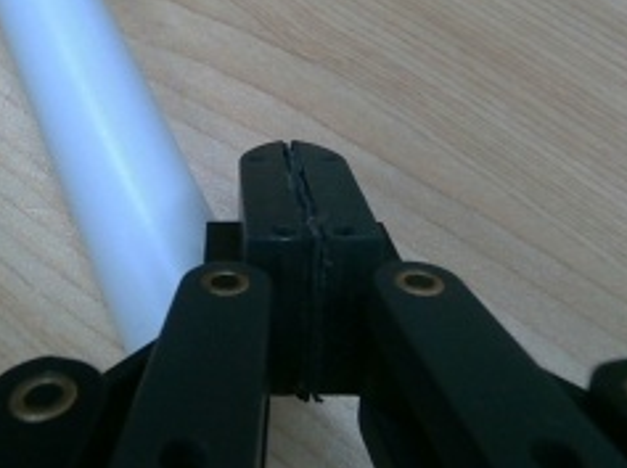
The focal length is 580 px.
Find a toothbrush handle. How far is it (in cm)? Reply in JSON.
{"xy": [78, 101], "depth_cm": 12.3}
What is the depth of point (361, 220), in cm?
8.2
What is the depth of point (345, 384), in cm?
8.0
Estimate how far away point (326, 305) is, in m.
0.079
